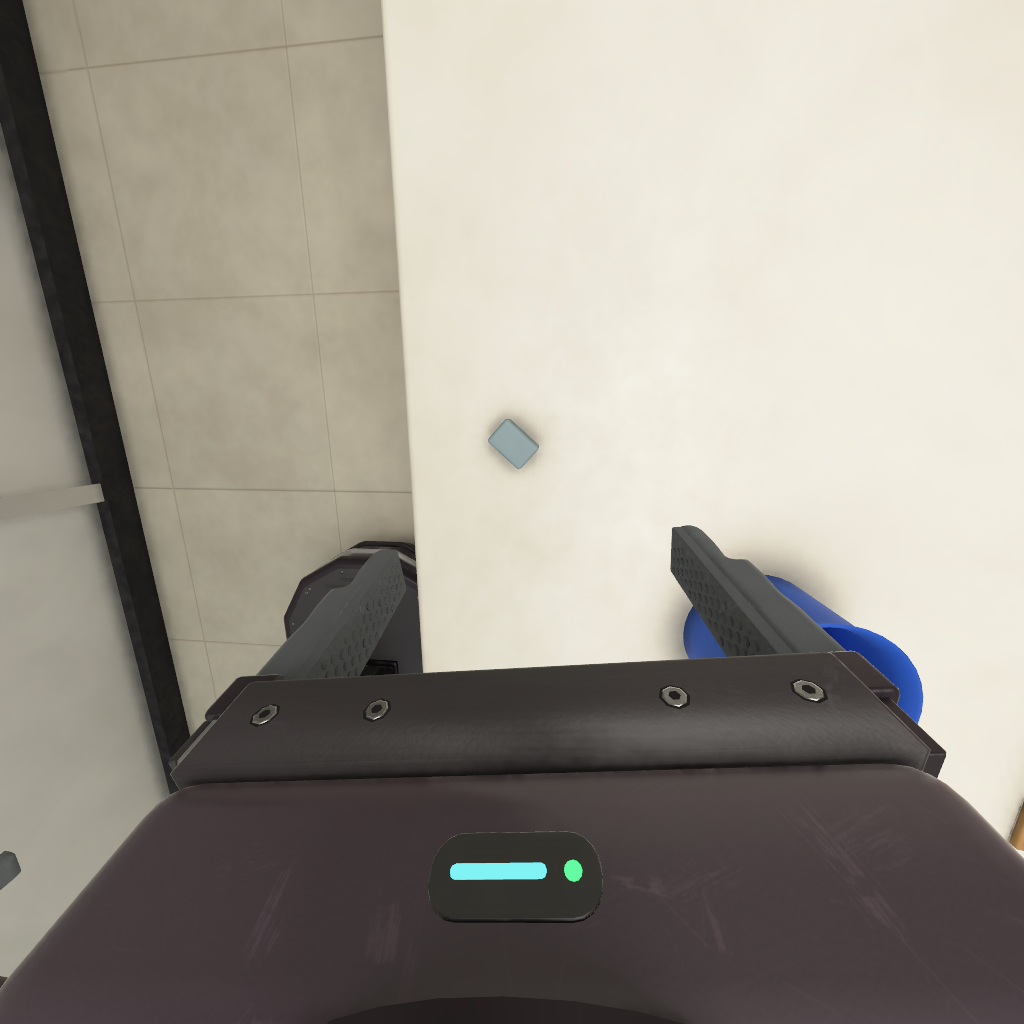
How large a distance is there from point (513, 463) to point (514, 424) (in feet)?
0.141

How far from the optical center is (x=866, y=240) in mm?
385

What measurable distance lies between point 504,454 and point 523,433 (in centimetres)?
3.2

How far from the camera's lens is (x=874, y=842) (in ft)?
0.140

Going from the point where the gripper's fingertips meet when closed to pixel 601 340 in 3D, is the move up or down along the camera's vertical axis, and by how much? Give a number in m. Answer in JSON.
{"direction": "up", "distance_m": 0.208}

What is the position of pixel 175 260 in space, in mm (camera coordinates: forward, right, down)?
(1201, -1029, -769)

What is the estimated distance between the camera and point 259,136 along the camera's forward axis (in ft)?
3.604

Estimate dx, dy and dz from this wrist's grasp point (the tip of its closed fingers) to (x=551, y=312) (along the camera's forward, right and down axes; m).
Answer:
(0.267, 0.035, -0.238)

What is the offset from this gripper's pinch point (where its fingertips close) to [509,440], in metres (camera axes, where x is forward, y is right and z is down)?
(0.276, -0.011, -0.099)

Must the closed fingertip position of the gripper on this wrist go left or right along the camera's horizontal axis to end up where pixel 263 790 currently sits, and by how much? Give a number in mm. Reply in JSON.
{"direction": "left", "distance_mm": 44}

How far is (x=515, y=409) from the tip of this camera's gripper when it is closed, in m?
0.326

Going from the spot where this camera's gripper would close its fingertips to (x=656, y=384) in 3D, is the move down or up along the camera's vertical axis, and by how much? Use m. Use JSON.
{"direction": "up", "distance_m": 0.161}

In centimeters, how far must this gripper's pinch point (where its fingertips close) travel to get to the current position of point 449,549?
35.6

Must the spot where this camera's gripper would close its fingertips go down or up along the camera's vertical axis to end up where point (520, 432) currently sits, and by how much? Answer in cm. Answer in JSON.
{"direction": "up", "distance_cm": 10.8}

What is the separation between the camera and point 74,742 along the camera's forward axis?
50.91 inches

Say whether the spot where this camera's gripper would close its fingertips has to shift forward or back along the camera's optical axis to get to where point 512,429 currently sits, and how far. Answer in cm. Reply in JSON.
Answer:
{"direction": "forward", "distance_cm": 27.3}

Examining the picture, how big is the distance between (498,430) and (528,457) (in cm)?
4.5

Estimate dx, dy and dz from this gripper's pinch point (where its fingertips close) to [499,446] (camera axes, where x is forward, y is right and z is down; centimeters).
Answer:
(27.8, -2.3, -9.3)

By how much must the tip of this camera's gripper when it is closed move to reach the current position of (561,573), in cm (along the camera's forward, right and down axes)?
(33.5, 5.4, 5.8)

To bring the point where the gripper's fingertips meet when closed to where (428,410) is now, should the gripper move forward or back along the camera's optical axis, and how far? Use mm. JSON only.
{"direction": "forward", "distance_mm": 305}
